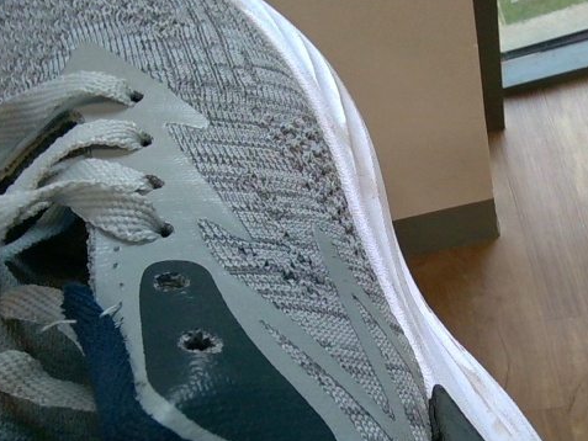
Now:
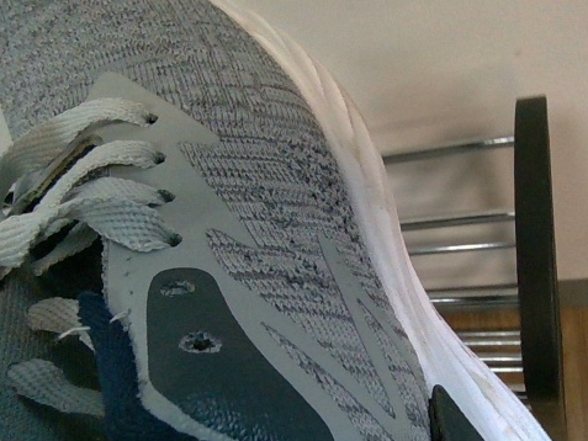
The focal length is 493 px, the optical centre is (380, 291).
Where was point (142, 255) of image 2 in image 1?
moved
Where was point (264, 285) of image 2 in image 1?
moved
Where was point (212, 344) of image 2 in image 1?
on the gripper
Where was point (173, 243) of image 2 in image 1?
moved
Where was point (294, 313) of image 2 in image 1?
moved
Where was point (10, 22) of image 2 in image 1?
out of view
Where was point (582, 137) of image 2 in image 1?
hidden
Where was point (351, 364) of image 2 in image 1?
moved
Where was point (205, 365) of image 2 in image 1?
on the gripper
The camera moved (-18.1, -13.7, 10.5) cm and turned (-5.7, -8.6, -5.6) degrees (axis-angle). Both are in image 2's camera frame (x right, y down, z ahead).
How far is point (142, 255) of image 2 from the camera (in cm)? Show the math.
Match in image 1: it moved, so can't triangulate
Depth ≈ 7.5 cm
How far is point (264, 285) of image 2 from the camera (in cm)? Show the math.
Match in image 1: it moved, so can't triangulate
Depth ≈ 7.7 cm
